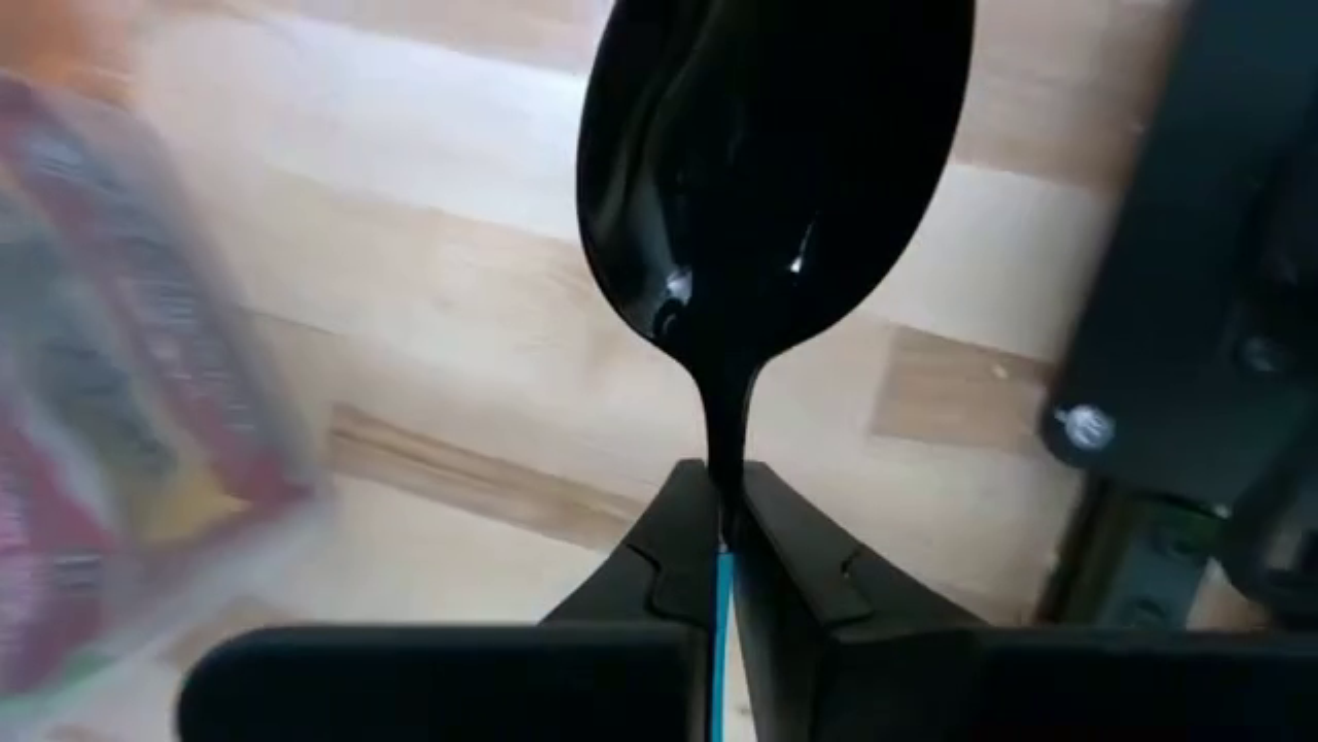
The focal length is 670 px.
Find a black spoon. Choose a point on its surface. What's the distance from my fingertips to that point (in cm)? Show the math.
Where the fingertips would meet: at (724, 487), depth ~ 10.9 cm
Black spoon: at (773, 186), depth ~ 9.1 cm
Ahead = object depth - fingertip depth = 9.1 - 10.9 = -1.8 cm
Right of the fingertips ~ 0.5 cm
Down from the fingertips ~ -4.4 cm
Total distance = sqrt(ahead**2 + right**2 + down**2) = sqrt((-1.8)**2 + 0.5**2 + (-4.4)**2) = 4.8 cm
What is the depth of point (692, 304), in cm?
9.6
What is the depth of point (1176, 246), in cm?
14.7
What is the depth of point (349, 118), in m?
0.197
